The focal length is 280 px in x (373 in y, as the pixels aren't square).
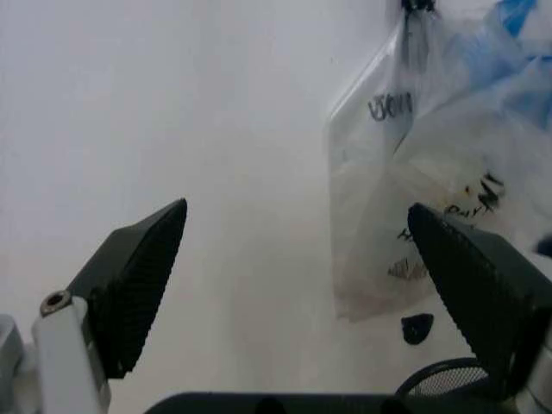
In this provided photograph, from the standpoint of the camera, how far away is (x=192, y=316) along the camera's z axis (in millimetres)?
446

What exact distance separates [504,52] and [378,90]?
0.21 metres

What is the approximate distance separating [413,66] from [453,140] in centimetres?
10.8

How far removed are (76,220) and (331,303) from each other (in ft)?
1.32

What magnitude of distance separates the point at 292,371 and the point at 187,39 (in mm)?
429

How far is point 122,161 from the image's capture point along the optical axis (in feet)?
1.28

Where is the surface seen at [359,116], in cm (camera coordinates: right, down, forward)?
(12.8, -10.5, 42.0)

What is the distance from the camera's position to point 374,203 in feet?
1.46

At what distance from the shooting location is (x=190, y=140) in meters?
0.40

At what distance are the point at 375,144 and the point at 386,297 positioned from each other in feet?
0.66

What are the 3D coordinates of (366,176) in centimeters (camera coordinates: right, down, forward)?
(14.4, -3.9, 43.7)

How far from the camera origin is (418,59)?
1.374 feet

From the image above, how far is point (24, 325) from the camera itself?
1.334 ft

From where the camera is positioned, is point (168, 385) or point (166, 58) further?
point (168, 385)

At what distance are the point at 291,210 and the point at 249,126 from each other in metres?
0.12

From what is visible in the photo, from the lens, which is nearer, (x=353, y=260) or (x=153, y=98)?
(x=153, y=98)

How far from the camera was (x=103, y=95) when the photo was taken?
372mm

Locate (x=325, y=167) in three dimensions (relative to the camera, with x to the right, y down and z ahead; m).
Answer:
(0.080, -0.049, 0.436)

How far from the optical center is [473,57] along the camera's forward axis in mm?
421

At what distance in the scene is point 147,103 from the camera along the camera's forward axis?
0.38 meters
